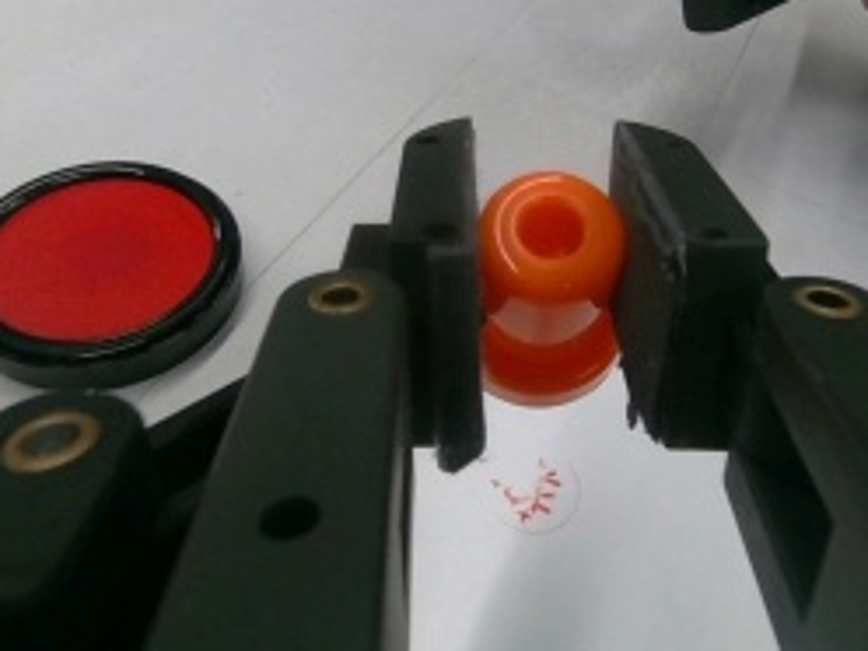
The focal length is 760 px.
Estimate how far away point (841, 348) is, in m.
0.064
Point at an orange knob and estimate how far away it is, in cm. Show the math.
Position in the image: (547, 218)
Endpoints: (553, 173), (553, 404)
Size in the image = 404 - 173 = 231 px
Real size ≈ 3.0 cm
Distance from the camera = focal length · real size / size in the image = 760 · 3.0 / 231 = 9.9 cm
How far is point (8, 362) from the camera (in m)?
0.172
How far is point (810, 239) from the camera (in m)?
0.257
